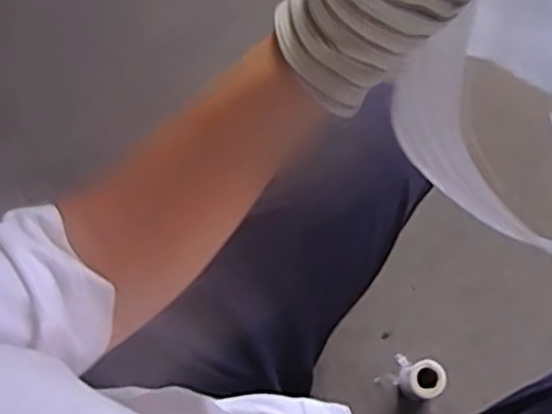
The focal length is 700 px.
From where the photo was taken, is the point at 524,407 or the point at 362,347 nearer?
the point at 524,407

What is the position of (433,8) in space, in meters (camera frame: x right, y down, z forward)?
(0.055, -0.070, 0.243)

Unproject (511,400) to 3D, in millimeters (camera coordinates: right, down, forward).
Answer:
(181, 149, 537)

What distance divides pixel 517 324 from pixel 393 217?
0.430m

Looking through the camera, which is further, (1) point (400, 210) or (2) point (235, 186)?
(1) point (400, 210)

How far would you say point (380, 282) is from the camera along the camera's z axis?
36.03 inches

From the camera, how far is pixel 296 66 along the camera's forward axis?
26.9 centimetres

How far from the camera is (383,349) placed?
887 millimetres

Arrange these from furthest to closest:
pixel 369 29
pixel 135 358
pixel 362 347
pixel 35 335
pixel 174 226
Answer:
1. pixel 362 347
2. pixel 135 358
3. pixel 174 226
4. pixel 35 335
5. pixel 369 29

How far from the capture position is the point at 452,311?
896 mm

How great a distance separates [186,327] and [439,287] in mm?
483

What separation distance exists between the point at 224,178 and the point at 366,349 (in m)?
0.609

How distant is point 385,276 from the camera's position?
3.002 ft

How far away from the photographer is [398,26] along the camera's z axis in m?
0.249

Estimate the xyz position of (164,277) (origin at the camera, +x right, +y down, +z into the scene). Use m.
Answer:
(-0.057, 0.036, 0.365)

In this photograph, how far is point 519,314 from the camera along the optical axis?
886 millimetres

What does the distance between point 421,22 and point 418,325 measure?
69.4 cm

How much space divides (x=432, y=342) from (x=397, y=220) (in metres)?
0.391

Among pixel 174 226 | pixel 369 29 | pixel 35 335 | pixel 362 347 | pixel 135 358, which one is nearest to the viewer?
pixel 369 29

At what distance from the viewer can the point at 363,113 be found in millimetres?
499

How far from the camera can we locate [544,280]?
89.0 centimetres

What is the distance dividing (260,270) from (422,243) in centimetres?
45.1

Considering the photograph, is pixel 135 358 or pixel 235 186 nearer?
pixel 235 186
